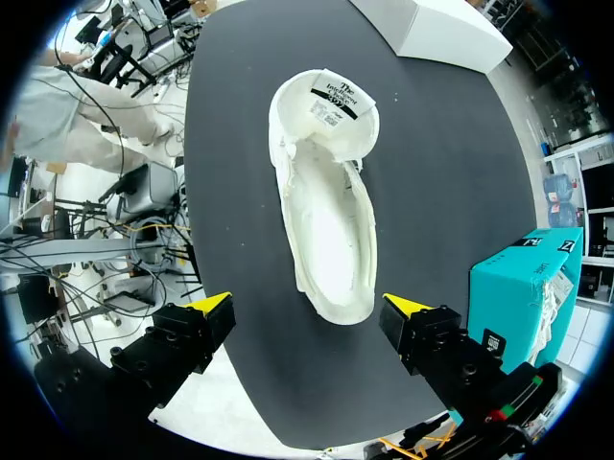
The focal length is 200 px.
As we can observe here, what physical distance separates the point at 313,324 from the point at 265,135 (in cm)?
27.0

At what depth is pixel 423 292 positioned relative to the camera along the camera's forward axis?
0.250 meters

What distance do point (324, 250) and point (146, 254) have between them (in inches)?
39.42

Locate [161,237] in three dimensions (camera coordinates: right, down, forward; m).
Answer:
(-0.765, 0.058, 0.856)

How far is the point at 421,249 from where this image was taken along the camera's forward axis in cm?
25.2

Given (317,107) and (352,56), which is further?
(352,56)

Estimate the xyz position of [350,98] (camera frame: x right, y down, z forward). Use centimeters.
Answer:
(2.5, -7.7, 10.3)

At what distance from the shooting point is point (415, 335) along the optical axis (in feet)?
0.224

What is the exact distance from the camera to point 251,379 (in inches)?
10.11

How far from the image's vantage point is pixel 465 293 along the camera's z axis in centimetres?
24.8

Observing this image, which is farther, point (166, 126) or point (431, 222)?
point (166, 126)

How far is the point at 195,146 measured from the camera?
26.6cm

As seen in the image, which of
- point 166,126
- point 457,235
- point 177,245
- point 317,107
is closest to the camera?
point 317,107

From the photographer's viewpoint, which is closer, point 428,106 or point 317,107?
point 317,107

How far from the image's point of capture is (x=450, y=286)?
24.9 cm

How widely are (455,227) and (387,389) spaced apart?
29.6 cm

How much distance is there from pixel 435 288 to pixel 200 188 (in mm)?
376

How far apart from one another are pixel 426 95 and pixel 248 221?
0.362 metres

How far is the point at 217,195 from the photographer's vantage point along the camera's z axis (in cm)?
26.2

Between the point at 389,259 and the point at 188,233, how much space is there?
3.152 ft

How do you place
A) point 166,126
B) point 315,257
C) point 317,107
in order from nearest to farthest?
point 317,107 → point 315,257 → point 166,126

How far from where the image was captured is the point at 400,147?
25.6cm

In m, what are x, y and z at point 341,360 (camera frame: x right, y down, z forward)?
(0.048, 0.201, 0.252)
